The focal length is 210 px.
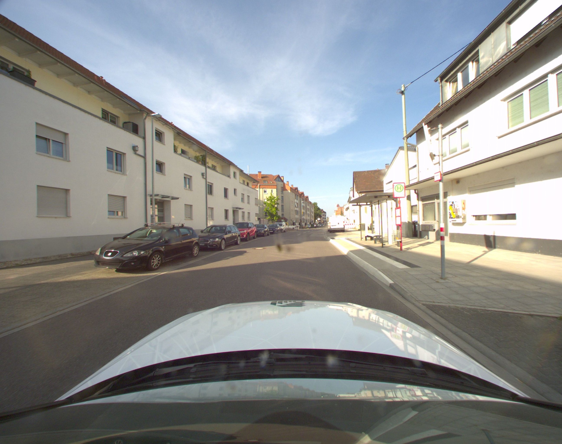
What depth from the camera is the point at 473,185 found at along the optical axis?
910 centimetres

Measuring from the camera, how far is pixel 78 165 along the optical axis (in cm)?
1085

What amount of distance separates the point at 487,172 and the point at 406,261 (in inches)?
219

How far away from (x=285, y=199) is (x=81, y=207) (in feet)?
188

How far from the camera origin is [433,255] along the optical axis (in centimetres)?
737

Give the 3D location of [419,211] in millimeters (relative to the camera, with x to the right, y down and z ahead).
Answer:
(8183, -570, 12823)

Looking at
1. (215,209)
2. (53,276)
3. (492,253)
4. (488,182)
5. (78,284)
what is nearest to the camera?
(78,284)

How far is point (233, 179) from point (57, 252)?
68.4 feet

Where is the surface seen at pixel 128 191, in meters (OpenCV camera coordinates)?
(-10.11, -1.84, 13.60)

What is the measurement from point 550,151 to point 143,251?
1262 centimetres

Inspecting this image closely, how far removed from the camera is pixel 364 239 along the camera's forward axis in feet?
45.7

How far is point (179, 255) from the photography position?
27.5 feet

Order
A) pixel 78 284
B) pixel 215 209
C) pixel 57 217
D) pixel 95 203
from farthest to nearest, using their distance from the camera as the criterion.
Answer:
1. pixel 215 209
2. pixel 95 203
3. pixel 57 217
4. pixel 78 284

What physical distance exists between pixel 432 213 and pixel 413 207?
4.56 meters

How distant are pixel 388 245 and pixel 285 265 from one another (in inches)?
233

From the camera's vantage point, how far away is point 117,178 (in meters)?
12.9

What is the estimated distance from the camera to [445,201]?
35.1 ft

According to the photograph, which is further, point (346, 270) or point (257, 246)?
point (257, 246)

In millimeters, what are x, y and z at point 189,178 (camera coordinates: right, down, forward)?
(-9102, -4000, 20080)

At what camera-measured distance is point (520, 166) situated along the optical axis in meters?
7.17

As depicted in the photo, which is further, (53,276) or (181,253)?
(181,253)

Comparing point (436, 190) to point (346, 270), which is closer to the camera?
point (346, 270)

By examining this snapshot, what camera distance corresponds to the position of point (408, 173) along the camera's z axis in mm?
13590
